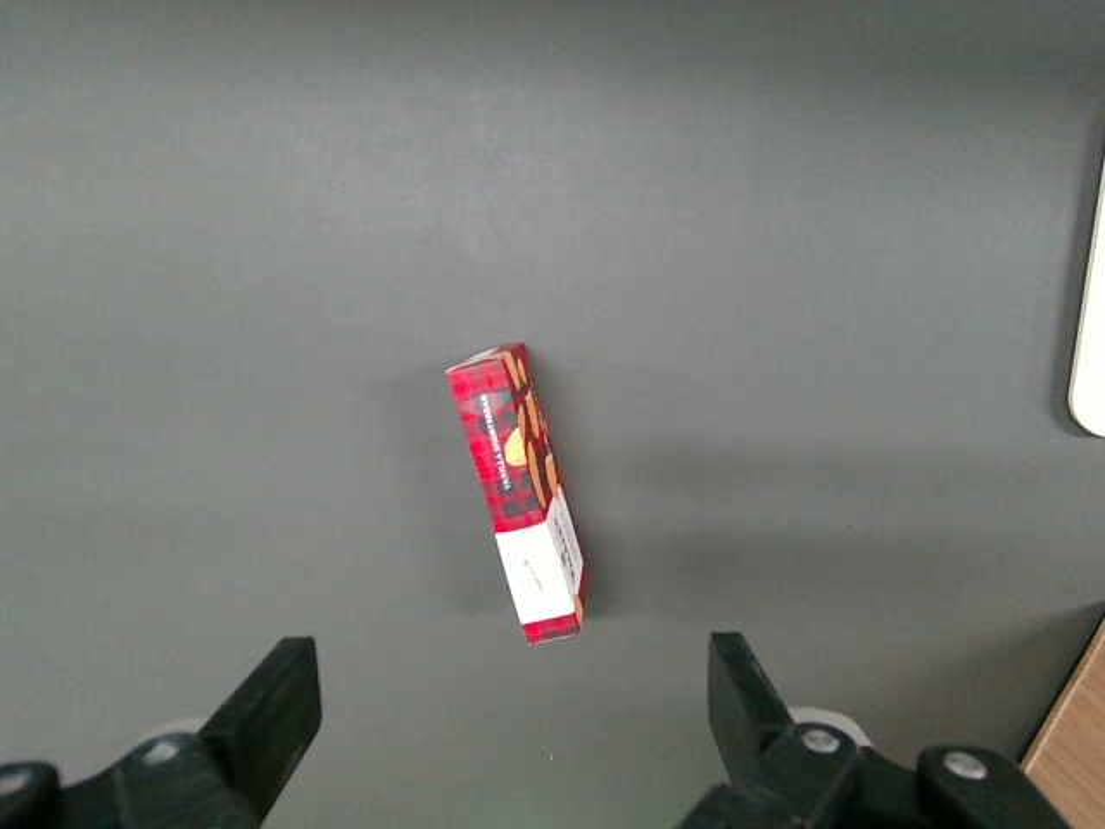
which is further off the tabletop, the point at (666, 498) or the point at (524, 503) the point at (524, 503)
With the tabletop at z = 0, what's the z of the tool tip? 404mm
